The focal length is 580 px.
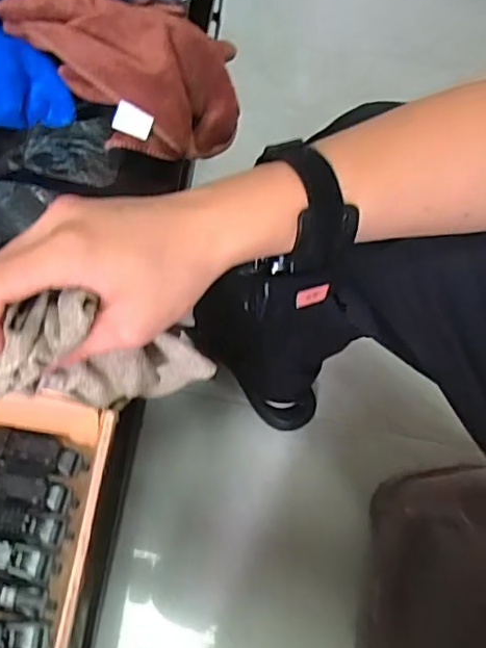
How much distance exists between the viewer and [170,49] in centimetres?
44.7

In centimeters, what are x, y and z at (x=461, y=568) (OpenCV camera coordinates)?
(20.9, 23.9, 64.7)

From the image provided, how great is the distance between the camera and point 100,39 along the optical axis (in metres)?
0.448

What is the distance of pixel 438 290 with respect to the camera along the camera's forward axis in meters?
0.423

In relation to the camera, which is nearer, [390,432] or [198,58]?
[198,58]

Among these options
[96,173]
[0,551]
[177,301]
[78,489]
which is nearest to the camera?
[177,301]

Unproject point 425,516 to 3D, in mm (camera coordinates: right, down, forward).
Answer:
(196, 212, 719)

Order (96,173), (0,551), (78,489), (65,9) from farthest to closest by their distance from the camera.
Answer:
1. (96,173)
2. (65,9)
3. (78,489)
4. (0,551)

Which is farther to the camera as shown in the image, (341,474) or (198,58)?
(341,474)

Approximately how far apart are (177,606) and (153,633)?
4.3 centimetres

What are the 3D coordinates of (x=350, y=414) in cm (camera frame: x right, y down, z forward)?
(14.7, 12.7, 90.2)

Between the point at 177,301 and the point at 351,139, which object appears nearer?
the point at 177,301

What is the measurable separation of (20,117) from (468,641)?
0.632 metres

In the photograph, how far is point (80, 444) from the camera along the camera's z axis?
15.49 inches

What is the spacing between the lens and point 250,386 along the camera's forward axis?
85.5 cm

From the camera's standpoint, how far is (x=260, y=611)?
2.589 ft

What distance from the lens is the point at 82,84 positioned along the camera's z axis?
0.469 meters

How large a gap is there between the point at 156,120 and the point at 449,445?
66.0 cm

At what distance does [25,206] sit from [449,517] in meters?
0.649

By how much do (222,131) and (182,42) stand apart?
0.318ft

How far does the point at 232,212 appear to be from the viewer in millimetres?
304

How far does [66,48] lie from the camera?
446mm

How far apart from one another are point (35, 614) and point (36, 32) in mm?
428
